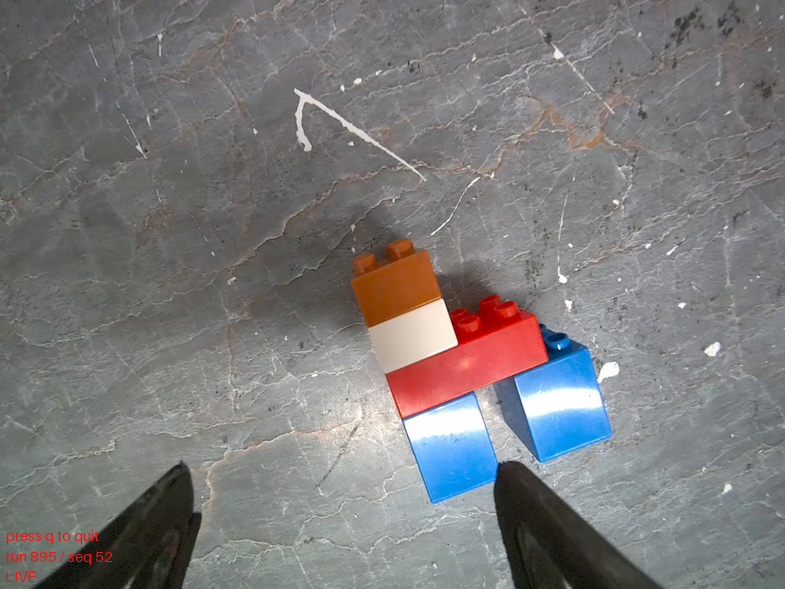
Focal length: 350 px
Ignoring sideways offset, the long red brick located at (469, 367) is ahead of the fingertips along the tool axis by forty-eight millimetres.
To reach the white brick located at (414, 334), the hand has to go right.
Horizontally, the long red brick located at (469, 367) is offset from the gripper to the right.
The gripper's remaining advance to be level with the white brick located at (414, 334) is fifty-two millimetres.
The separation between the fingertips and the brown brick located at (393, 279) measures sixty-nine millimetres.
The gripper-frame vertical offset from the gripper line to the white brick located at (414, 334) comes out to fifteen millimetres up.
